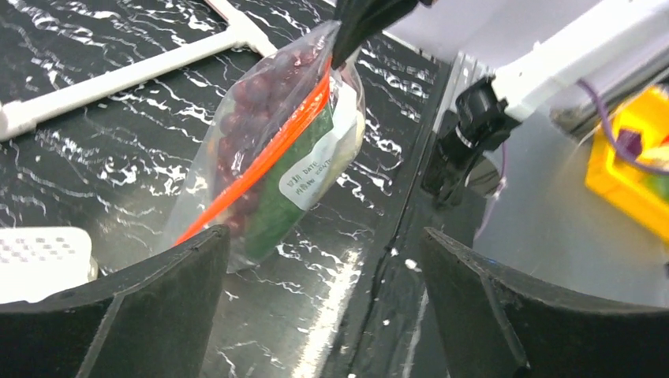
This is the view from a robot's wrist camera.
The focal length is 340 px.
Prompt: hmm, the white label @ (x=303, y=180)... left of my hand or right?
Response: left

